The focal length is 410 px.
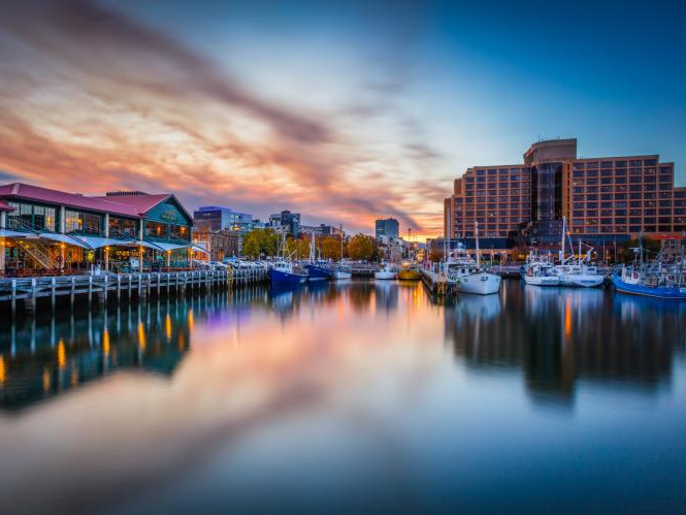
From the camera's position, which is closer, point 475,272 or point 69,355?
point 69,355

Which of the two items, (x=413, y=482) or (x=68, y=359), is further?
(x=68, y=359)

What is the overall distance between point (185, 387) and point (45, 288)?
2005cm

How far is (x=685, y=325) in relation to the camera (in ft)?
95.8

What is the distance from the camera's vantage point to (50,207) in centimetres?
3588

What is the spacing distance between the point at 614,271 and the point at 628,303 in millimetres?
37999

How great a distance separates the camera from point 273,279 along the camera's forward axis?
62630 millimetres

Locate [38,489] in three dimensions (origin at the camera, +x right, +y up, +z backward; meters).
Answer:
(-6.02, -4.59, -7.89)

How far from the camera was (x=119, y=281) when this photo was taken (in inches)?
1346

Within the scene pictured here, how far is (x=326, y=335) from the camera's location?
2551cm

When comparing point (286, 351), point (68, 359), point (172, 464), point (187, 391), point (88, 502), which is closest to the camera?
point (88, 502)

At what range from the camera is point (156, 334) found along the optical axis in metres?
23.5

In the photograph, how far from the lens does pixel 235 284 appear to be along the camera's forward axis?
57.3 metres

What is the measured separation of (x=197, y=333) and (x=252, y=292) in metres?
28.7

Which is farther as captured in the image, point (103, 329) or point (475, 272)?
point (475, 272)

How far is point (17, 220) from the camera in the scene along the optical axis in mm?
33072

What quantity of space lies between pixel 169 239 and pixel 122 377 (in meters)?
39.9

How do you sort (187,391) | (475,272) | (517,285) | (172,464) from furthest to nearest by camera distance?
(517,285) → (475,272) → (187,391) → (172,464)

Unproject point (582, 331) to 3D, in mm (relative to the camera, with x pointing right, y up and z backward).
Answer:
(15071, -4705, -26434)

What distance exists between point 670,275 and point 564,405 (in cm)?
4888

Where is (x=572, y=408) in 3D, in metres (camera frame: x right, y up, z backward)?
(7.06, -4.66, -12.93)

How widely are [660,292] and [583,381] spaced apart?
40.4 meters

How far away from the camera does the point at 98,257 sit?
43.7 metres
